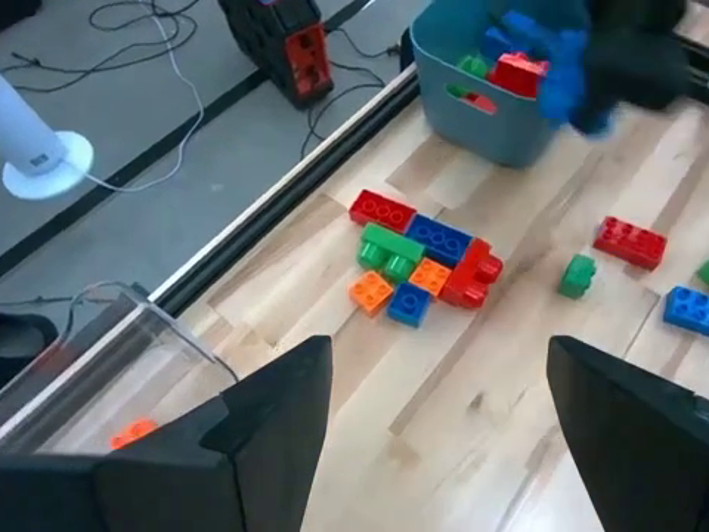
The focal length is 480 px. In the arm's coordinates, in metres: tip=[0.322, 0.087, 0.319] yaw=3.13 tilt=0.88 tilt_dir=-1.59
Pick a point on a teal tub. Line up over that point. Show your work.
Teal tub: at (491, 110)
Spot straight below the gripper: (411, 494)
Error right in the image ≈ 0.087 m
Error up in the image ≈ 0.358 m
Image right, in the arm's axes = (cos(yaw), sin(yaw)) = (cos(3.13), sin(3.13)) = (-1.000, 0.012)
Image up, in the arm's axes = (-sin(yaw), cos(yaw)) = (-0.012, -1.000)
Move = error right × image right + error up × image up = 0.087 × (-1.000, 0.012) + 0.358 × (-0.012, -1.000) = (-0.091, -0.357) m
Goal = tip + move = (0.322, 0.087) + (-0.091, -0.357) = (0.231, -0.270) m
Distance to move = √((-0.091)² + (-0.357)²) = 0.368 m
Already lined up (within 0.02 m)? 0.368 ≥ 0.02, so no
